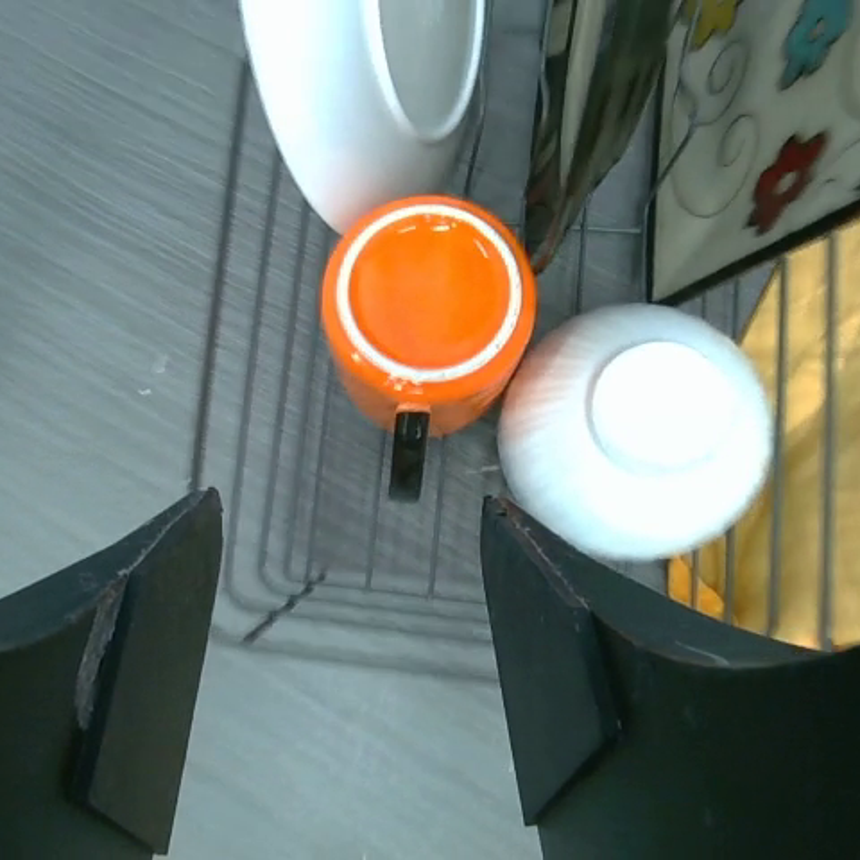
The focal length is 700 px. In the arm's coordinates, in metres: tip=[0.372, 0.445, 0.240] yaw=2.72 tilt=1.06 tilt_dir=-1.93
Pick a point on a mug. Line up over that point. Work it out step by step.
Mug: pixel (427, 282)
Where the gripper would land: (406, 542)
Error right in the image: about 0.015 m
Error up in the image: about 0.094 m
Image right, in the arm's axes = (cos(yaw), sin(yaw)) = (cos(2.72), sin(2.72)) = (-0.912, 0.409)
Image up, in the arm's axes = (-sin(yaw), cos(yaw)) = (-0.409, -0.912)
Move = error right * image right + error up * image up = 0.015 * (-0.912, 0.409) + 0.094 * (-0.409, -0.912) = (-0.052, -0.080) m
Target = tip + move = (0.372, 0.445) + (-0.052, -0.080) = (0.320, 0.365) m
Distance to move = sqrt((-0.052)^2 + (-0.080)^2) = 0.095 m
Already lined up (within 0.02 m)? 0.095 >= 0.02, so no
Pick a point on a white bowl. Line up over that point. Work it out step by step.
White bowl: pixel (364, 81)
Where the gripper would land: (406, 542)
Error right in the image: about -0.007 m
Error up in the image: about 0.161 m
Image right, in the arm's axes = (cos(yaw), sin(yaw)) = (cos(2.72), sin(2.72)) = (-0.912, 0.409)
Image up, in the arm's axes = (-sin(yaw), cos(yaw)) = (-0.409, -0.912)
Move = error right * image right + error up * image up = -0.007 * (-0.912, 0.409) + 0.161 * (-0.409, -0.912) = (-0.059, -0.150) m
Target = tip + move = (0.372, 0.445) + (-0.059, -0.150) = (0.313, 0.295) m
Distance to move = sqrt((-0.059)^2 + (-0.150)^2) = 0.161 m
Already lined up (within 0.02 m)? 0.161 >= 0.02, so no
